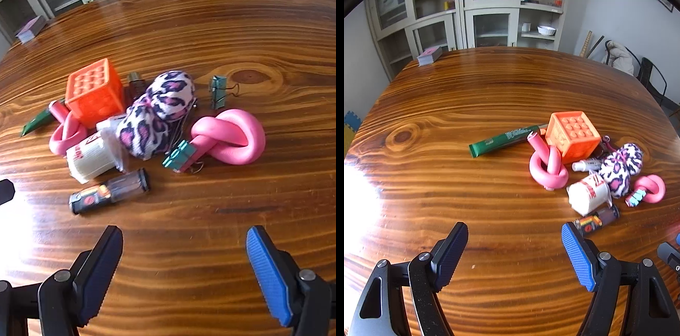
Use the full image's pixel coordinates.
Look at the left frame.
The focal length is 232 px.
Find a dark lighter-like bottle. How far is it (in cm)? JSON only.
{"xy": [110, 192], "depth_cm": 20.2}
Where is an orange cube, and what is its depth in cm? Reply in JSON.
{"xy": [95, 92], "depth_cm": 21.2}
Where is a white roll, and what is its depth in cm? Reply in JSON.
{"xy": [93, 157], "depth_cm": 19.5}
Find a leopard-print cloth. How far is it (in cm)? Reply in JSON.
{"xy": [157, 111], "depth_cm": 19.4}
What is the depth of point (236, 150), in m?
0.187
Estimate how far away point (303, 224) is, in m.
0.170
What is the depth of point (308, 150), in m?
0.197
